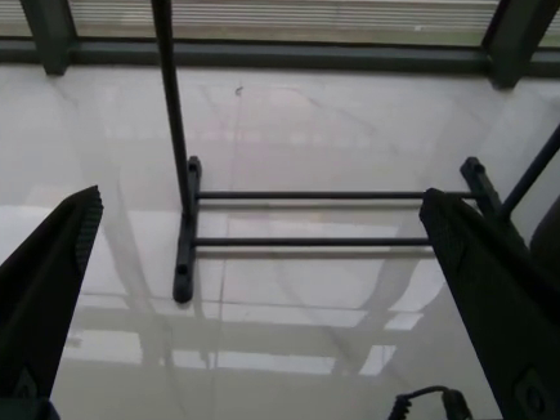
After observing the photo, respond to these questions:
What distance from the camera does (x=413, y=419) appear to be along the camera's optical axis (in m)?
0.748

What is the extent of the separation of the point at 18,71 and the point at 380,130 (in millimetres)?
1246

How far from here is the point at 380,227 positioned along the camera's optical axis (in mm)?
1036

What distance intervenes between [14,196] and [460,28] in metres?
1.495

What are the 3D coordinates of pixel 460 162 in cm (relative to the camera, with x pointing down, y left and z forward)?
(-12.9, -48.6, 121.5)

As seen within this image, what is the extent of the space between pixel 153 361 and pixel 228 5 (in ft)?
3.807

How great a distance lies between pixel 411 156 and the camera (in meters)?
1.214

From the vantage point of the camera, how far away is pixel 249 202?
1050 mm

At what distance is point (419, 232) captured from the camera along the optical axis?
1028 mm

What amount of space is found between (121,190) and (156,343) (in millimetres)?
438

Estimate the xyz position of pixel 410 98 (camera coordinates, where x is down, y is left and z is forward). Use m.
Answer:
(-0.357, -0.408, 1.400)

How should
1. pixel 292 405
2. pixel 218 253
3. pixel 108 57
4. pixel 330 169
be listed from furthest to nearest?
pixel 108 57, pixel 330 169, pixel 218 253, pixel 292 405

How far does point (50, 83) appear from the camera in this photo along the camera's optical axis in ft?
4.388

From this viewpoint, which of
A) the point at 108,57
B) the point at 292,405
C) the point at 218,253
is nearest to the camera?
the point at 292,405

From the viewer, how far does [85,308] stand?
0.815 meters

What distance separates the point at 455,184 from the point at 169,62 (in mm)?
827

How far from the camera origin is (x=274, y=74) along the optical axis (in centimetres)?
144.2

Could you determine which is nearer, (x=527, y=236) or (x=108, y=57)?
(x=527, y=236)

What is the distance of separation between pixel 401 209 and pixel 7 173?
1.039 m

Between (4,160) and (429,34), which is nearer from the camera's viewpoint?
(4,160)

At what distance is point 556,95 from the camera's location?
58.15 inches

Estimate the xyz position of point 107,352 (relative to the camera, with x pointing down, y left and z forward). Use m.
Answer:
(0.272, 0.329, 0.763)

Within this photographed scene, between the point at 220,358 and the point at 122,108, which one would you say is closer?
the point at 220,358
